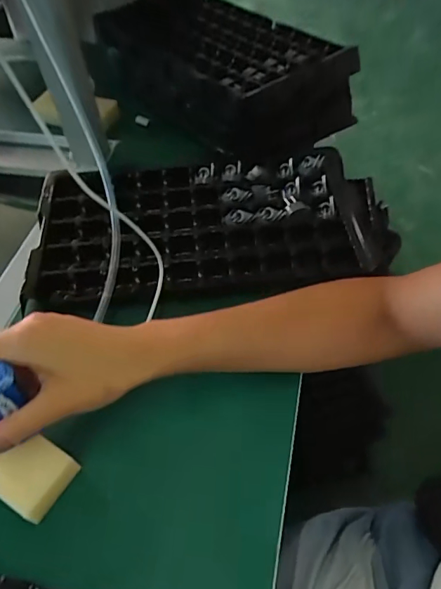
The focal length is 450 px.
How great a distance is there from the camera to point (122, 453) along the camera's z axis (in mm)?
381

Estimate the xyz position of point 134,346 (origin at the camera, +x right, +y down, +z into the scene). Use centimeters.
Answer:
(-6.5, 3.9, 33.7)

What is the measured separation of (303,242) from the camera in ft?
1.566

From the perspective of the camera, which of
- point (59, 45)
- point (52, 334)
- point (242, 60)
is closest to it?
point (52, 334)

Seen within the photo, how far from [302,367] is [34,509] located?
0.783ft

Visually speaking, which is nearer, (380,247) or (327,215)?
(327,215)

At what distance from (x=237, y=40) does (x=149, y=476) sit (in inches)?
22.42

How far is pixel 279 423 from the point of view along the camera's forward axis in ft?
1.321

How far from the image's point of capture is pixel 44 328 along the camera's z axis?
32.7 centimetres

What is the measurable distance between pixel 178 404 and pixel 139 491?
0.251 ft

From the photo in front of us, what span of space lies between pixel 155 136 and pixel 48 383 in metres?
0.446

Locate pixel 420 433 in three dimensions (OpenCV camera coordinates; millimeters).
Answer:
(389, 269, 871)

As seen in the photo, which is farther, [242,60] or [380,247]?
[380,247]

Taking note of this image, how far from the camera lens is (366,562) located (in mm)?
420

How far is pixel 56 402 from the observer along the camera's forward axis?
1.040ft

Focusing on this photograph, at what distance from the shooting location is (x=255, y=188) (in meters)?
0.526

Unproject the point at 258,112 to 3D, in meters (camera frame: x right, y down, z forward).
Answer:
(0.052, -0.245, 0.606)

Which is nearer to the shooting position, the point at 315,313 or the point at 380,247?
the point at 315,313

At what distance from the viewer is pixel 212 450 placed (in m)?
0.394

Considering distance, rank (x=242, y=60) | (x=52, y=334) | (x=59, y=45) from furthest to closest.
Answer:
(x=242, y=60), (x=59, y=45), (x=52, y=334)

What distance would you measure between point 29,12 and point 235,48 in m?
0.280

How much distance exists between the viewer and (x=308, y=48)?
61.5 cm

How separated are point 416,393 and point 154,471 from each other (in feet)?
2.024
